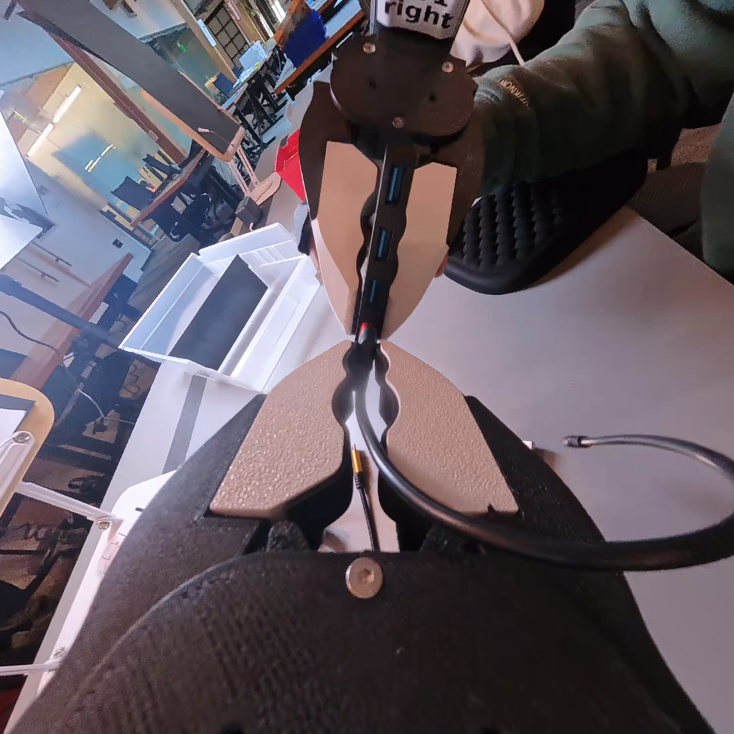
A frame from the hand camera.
Q: Give me the range from the camera to the open white box at column 222, row 314. Measure in metres.
A: 0.492 m
Q: Give me the range from the camera to the white table at column 556, row 377. Measure in metres.
A: 0.223 m
Q: Give me the range from the camera to the black USB hub at column 387, row 238. Measure in metres.
A: 0.119 m
Q: Give me the range from the camera to the point at column 88, row 497. Measure in metres.
A: 1.590 m
Q: Give me the range from the camera to the red collar at column 365, row 327. Measure in metres.
A: 0.137 m
Q: Give me the range from the camera to the point at column 15, row 59. Measure in metres.
A: 4.102 m
Q: I'm trying to figure out if the point at column 40, row 725 or the point at column 119, row 296 is closer to the camera. Which?
A: the point at column 40, row 725
